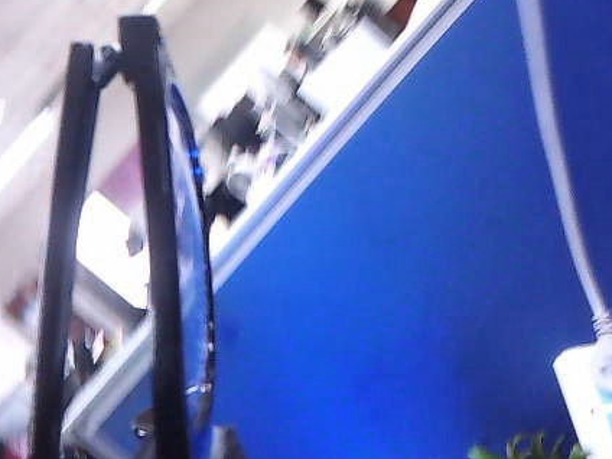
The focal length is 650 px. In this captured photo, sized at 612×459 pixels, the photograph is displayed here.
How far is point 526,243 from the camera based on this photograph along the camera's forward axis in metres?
0.544

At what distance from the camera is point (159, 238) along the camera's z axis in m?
0.092

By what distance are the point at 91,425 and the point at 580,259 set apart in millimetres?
416

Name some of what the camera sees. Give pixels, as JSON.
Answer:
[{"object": "glasses", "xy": [162, 276]}, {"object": "temples", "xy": [59, 290]}]

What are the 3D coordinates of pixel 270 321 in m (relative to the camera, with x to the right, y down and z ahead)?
(-0.029, 0.073, 0.532)

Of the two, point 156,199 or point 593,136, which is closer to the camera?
point 156,199

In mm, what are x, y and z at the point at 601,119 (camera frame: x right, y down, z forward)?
(232, -88, 536)

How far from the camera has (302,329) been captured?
53.5cm

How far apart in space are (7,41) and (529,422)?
394.2 centimetres

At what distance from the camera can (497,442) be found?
0.561m

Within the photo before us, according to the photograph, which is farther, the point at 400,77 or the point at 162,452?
the point at 400,77

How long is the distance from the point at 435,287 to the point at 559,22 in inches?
9.01

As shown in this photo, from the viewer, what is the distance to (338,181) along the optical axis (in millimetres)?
522

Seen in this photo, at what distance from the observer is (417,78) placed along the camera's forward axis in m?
0.517

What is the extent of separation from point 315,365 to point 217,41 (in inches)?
192.25

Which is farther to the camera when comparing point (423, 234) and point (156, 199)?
point (423, 234)

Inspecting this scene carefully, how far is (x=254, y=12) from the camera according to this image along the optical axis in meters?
5.101

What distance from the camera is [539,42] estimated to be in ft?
1.714
